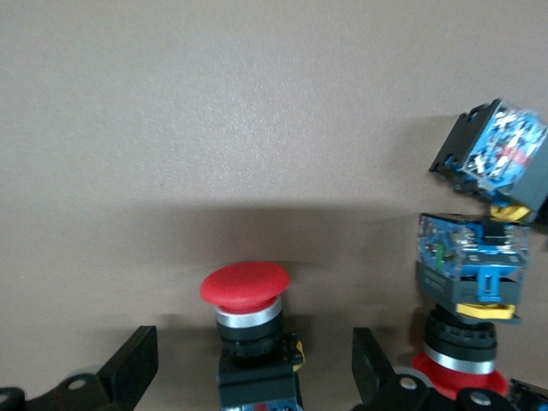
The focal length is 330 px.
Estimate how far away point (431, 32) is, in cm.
15.5
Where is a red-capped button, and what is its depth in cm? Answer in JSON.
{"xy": [246, 287], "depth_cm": 13.5}
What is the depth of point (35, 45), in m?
0.148
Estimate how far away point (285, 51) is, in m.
0.153
